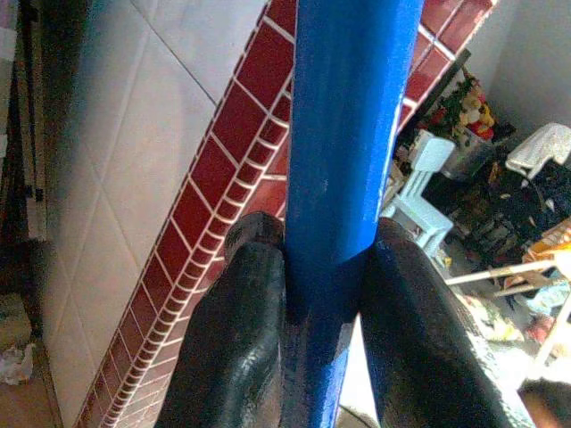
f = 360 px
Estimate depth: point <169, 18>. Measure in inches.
13.7 in
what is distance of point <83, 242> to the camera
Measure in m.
0.551 m
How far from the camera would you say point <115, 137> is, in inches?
17.6 in
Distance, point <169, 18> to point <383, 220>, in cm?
35.3 cm
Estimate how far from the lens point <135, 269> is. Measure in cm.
42.6 cm
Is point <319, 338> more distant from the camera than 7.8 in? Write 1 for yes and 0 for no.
0
